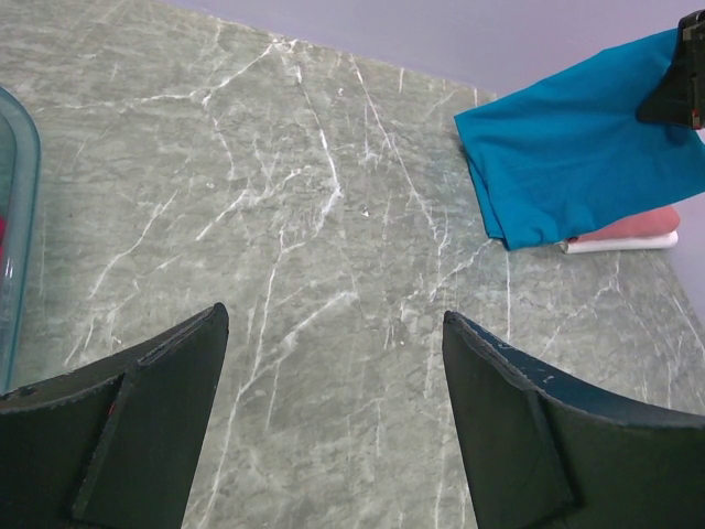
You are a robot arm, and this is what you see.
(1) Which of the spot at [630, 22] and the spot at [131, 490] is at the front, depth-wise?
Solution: spot at [131, 490]
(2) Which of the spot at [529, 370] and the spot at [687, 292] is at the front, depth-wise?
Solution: spot at [529, 370]
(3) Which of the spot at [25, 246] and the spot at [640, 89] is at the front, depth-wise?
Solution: spot at [25, 246]
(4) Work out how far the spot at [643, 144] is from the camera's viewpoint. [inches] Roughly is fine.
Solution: 19
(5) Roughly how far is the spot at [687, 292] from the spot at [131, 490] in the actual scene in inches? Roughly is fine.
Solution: 36
